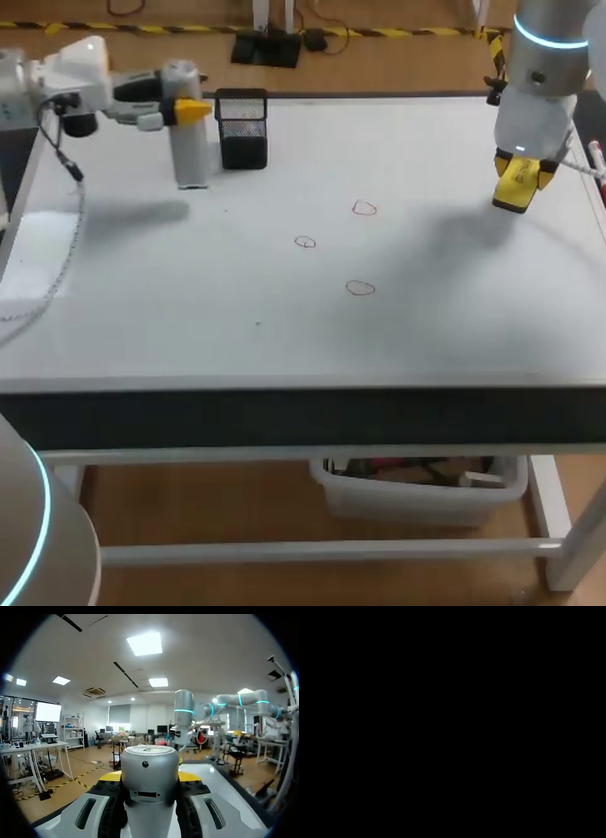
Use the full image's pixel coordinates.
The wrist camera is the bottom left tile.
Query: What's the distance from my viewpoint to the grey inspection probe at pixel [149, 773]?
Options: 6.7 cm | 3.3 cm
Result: 6.7 cm
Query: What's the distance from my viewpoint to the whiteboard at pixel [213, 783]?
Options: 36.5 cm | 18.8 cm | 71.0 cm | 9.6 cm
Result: 36.5 cm
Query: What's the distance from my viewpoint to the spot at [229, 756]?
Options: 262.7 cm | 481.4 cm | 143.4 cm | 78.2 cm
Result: 262.7 cm
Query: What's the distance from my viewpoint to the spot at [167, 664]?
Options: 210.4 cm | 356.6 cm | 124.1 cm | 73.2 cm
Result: 210.4 cm
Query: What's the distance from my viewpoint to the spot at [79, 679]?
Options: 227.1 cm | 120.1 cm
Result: 227.1 cm
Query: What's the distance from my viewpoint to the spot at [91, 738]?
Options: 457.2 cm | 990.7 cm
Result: 457.2 cm
